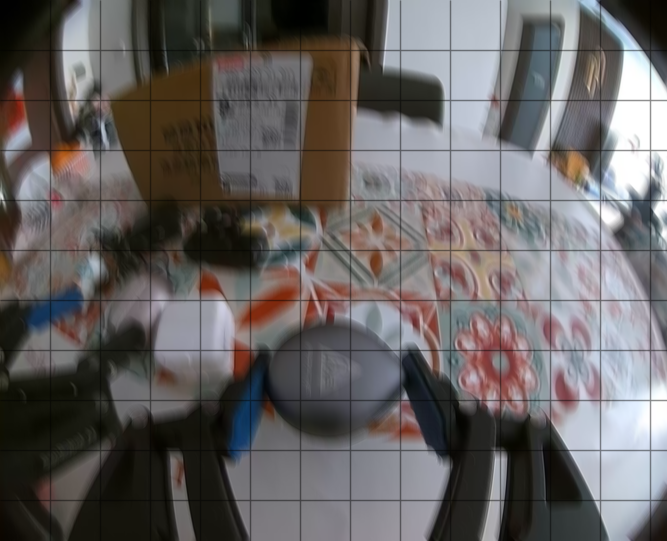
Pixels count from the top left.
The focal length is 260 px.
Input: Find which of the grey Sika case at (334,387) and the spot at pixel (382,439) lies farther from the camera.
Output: spot at pixel (382,439)
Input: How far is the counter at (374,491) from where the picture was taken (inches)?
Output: 4.0
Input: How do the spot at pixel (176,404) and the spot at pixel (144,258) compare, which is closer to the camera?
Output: spot at pixel (176,404)
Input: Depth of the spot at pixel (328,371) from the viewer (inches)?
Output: 3.7
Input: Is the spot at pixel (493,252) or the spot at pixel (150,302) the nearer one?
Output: spot at pixel (150,302)
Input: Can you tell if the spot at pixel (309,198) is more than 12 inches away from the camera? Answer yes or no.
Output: no
